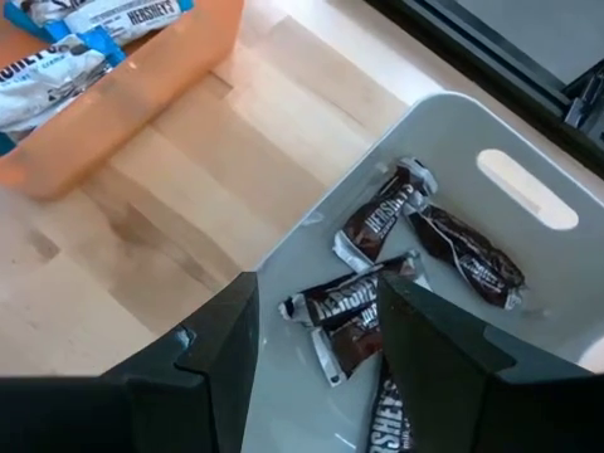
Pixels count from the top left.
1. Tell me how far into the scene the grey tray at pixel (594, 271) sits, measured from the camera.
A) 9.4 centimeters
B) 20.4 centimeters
B
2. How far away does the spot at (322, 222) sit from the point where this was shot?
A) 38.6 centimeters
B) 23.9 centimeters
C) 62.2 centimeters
B
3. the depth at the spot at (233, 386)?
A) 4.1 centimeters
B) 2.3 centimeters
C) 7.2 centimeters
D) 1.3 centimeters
C
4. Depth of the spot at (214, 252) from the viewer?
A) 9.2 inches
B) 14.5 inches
A
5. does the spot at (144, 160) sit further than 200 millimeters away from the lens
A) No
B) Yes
B
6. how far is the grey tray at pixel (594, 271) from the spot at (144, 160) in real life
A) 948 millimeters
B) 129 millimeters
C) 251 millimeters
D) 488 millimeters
C
